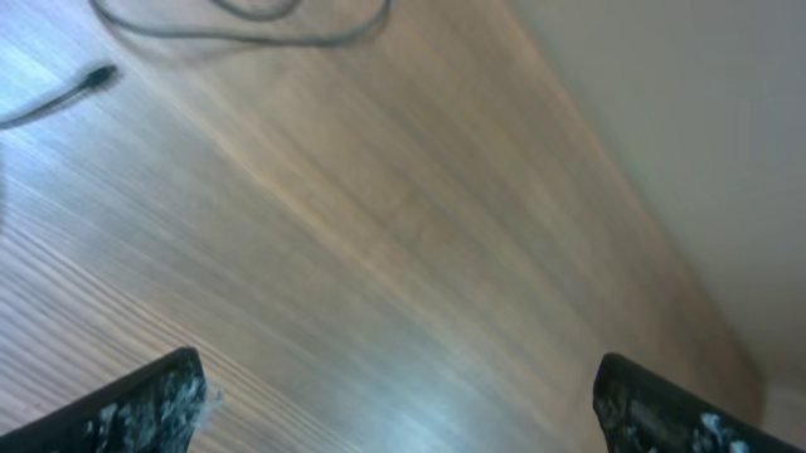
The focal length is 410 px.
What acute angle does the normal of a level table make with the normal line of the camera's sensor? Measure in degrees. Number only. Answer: 31
